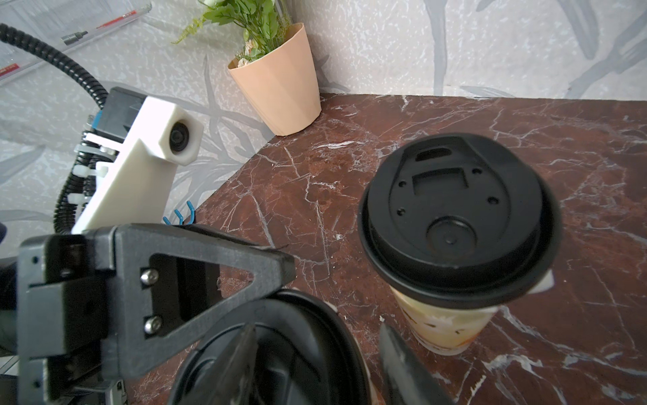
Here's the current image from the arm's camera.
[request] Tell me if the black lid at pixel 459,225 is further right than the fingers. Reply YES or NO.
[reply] YES
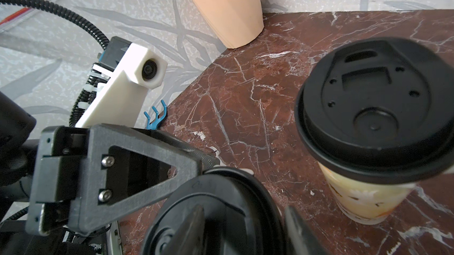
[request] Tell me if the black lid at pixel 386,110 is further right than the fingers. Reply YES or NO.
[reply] YES
